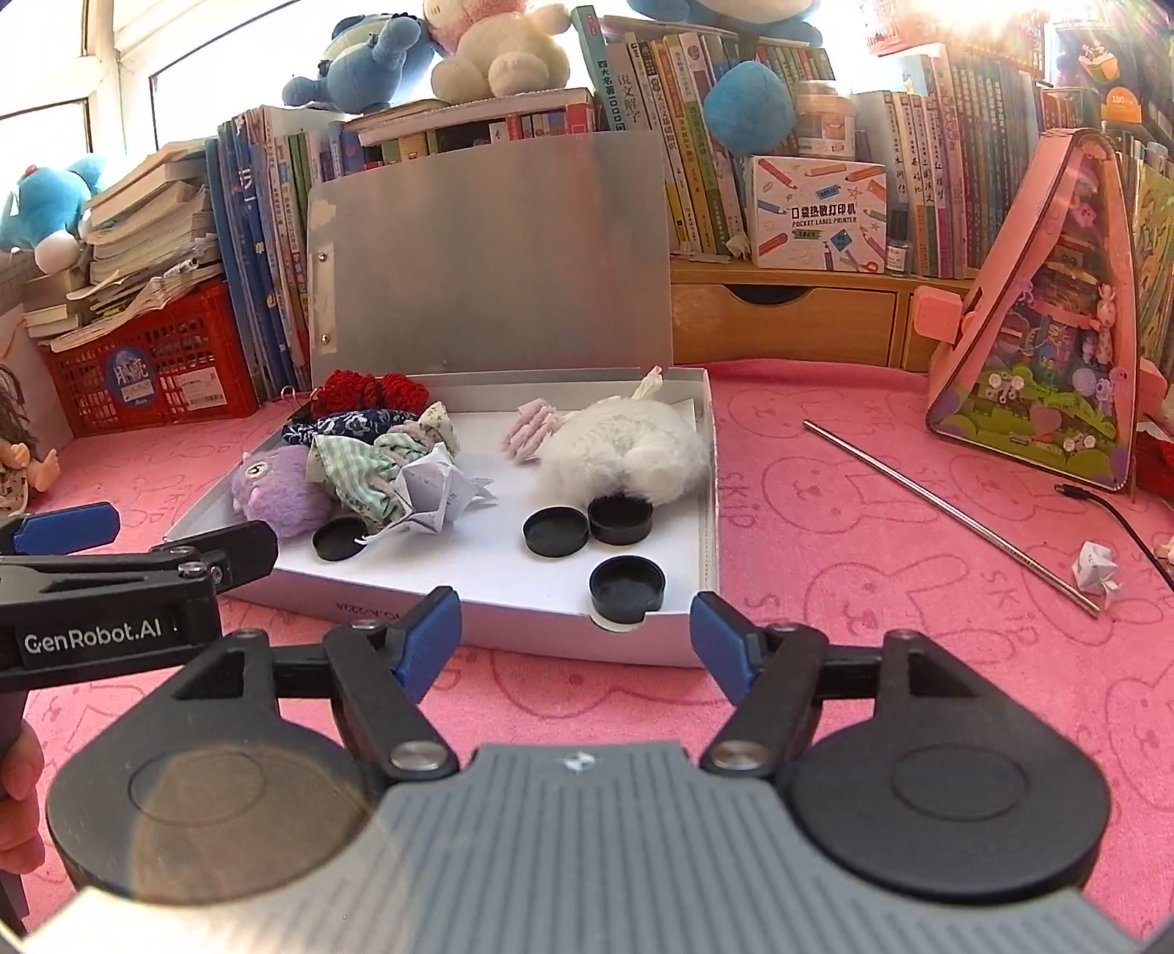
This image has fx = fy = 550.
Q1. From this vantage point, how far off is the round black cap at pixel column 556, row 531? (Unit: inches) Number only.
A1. 11.0

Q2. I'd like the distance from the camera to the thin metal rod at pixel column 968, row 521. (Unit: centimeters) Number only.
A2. 25.4

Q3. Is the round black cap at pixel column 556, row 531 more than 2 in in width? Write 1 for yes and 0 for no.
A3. 0

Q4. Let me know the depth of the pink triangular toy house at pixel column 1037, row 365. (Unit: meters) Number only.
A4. 0.273

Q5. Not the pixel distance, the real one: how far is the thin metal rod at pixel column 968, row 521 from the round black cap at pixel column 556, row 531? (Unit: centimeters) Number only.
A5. 23.5

